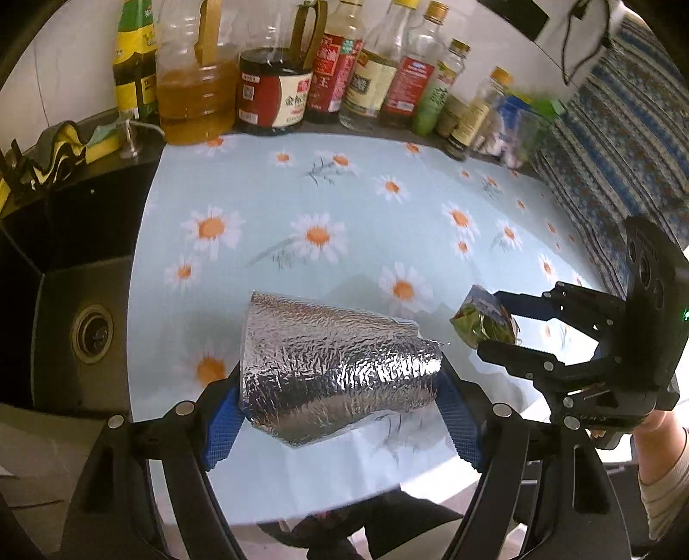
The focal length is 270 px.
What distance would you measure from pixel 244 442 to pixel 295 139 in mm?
356

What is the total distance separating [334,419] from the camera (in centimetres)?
9.2

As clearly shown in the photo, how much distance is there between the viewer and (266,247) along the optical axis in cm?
23.5

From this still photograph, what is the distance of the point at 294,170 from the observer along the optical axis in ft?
0.954

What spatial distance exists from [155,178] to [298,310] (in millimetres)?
278

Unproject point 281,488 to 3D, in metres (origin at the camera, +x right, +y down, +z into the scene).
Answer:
(-0.047, 0.146, 0.149)

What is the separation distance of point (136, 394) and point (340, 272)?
0.687 feet

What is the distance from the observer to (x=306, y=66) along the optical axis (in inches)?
9.42

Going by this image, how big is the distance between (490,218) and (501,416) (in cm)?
37.1

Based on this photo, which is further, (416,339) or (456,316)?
(456,316)

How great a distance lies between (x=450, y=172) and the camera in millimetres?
388

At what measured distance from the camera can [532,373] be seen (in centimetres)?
12.7

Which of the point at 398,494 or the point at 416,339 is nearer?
the point at 416,339

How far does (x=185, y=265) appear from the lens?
0.673ft

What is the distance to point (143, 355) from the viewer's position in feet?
0.527

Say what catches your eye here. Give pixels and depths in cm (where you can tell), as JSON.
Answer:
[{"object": "daisy-print tablecloth", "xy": [344, 206], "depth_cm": 28.2}, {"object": "crumpled silver foil wrapper", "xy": [336, 370], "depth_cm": 9.3}, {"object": "black sink", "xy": [77, 310]}, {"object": "snack packet", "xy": [482, 321], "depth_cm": 15.8}]

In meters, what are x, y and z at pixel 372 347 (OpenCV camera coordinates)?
(0.010, 0.023, 0.099)

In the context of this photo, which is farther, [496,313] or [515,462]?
[496,313]
